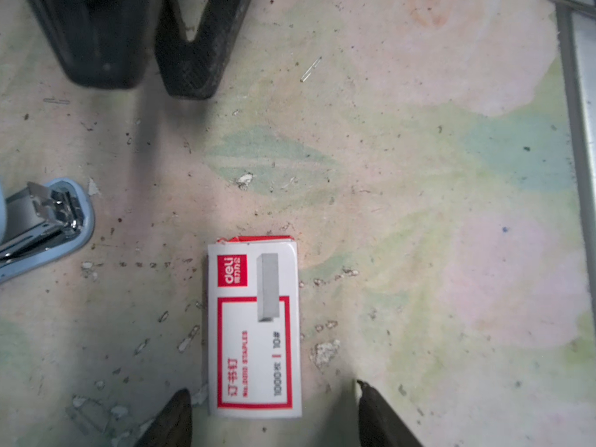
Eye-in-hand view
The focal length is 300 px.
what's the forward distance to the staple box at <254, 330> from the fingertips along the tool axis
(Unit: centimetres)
roughly 1.2 centimetres
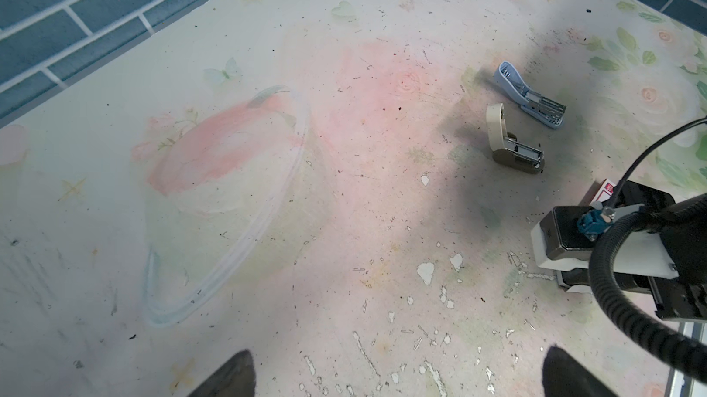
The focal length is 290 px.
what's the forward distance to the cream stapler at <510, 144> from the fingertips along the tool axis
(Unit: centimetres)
roughly 27.2 centimetres
